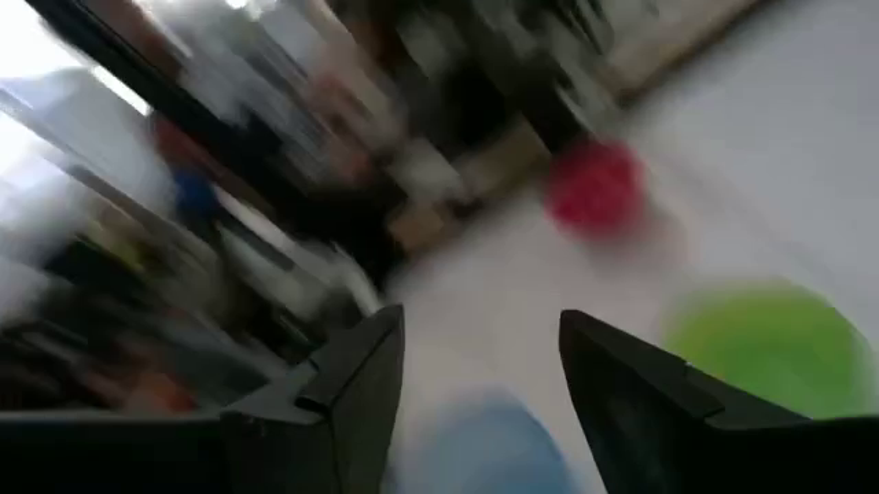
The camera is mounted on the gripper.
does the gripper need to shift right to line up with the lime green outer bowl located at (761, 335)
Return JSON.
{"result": true}
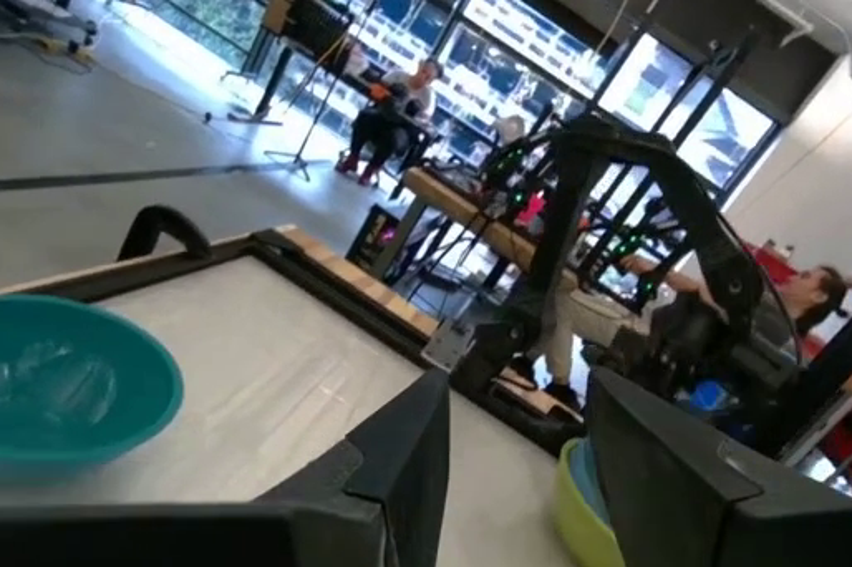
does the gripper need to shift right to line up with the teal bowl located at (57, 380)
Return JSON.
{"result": false}
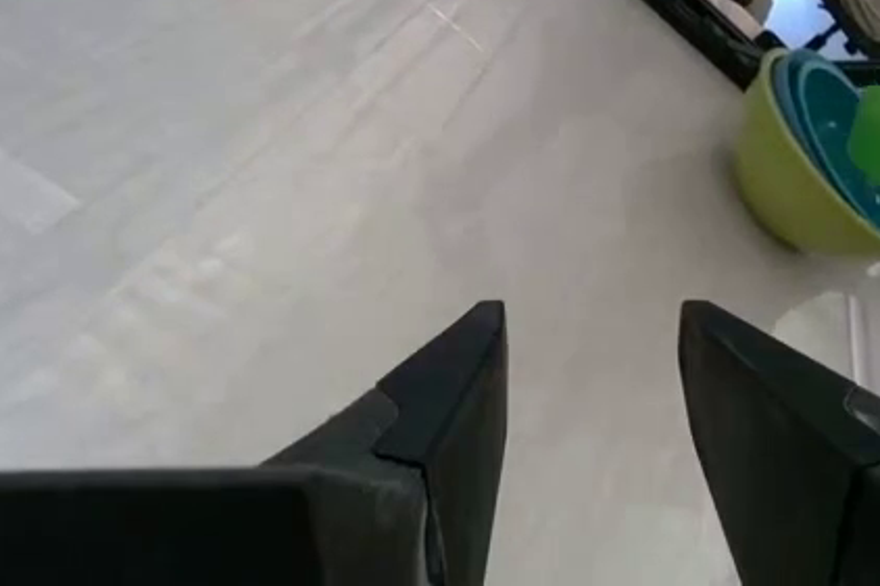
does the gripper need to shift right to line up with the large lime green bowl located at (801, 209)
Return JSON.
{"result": true}
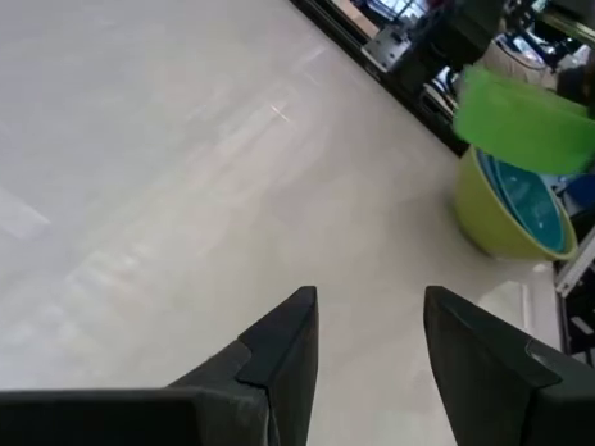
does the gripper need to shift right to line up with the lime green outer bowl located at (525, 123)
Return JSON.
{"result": true}
